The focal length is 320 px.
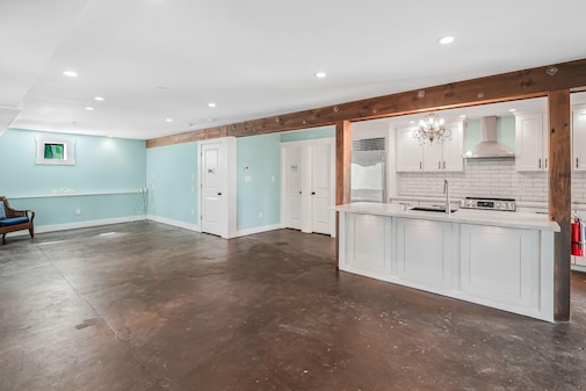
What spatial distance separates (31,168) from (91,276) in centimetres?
486

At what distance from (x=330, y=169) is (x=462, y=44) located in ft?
15.9

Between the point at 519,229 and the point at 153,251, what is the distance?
5467 mm

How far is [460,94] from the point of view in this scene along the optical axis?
3448 mm

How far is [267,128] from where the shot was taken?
5678mm

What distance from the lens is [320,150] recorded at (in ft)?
24.5

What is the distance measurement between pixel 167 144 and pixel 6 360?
670 cm

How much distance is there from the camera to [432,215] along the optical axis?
355cm

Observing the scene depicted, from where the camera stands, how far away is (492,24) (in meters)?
2.20

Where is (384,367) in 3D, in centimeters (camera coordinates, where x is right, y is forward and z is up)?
(65, 219, -122)

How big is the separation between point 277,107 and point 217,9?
2807 mm

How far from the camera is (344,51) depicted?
2.72 meters

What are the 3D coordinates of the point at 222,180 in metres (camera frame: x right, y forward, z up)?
(-1.53, 6.92, 0.33)

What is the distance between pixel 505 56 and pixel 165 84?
11.5 feet

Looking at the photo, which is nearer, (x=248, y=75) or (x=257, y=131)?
(x=248, y=75)

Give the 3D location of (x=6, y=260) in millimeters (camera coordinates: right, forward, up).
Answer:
(-4537, 5134, -1034)

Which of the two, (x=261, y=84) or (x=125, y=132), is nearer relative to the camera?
(x=261, y=84)

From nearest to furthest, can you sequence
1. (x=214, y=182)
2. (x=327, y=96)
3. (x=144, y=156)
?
(x=327, y=96) < (x=214, y=182) < (x=144, y=156)

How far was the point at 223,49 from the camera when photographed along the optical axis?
8.89 ft

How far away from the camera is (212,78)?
3512mm

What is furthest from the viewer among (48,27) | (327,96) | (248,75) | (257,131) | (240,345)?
(257,131)

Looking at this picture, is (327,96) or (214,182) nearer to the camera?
(327,96)

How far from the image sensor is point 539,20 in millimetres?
2119
